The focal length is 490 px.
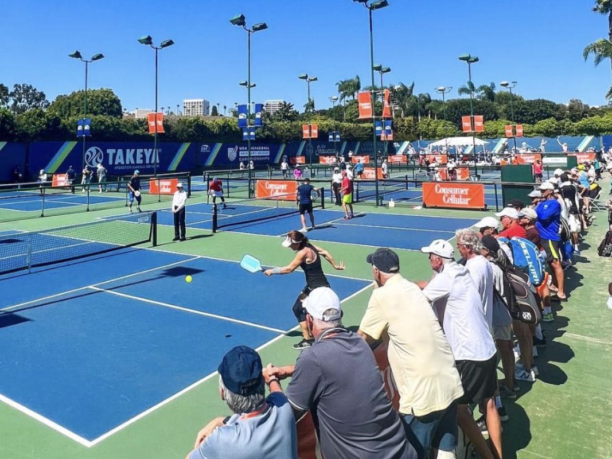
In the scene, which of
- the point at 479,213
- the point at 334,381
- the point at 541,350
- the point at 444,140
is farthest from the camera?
the point at 444,140

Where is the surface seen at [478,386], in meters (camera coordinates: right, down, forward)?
(1.42, 1.30, 4.09)

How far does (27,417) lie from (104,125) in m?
45.3

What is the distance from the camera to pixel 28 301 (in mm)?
9755

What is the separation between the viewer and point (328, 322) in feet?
10.1

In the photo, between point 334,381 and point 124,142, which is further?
point 124,142

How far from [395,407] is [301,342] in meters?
3.69

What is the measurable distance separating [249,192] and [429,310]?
26167 millimetres

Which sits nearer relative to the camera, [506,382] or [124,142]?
[506,382]

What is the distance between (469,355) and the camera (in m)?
4.07

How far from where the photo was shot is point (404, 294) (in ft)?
11.7

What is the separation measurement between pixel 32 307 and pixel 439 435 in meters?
8.53

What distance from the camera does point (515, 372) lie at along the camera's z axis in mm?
6282

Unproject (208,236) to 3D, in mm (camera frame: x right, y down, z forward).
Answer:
(-3427, 231, 17148)

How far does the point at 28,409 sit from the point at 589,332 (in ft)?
26.4

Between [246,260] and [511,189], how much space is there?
1602 cm

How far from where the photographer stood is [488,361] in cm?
409

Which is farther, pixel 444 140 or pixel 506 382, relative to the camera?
pixel 444 140

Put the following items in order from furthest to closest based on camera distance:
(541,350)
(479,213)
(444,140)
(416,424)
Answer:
(444,140) → (479,213) → (541,350) → (416,424)

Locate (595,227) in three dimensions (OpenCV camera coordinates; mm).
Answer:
(10313, -73, 17729)

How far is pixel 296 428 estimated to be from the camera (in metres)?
2.94

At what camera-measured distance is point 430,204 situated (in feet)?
79.2

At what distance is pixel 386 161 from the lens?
38.7m
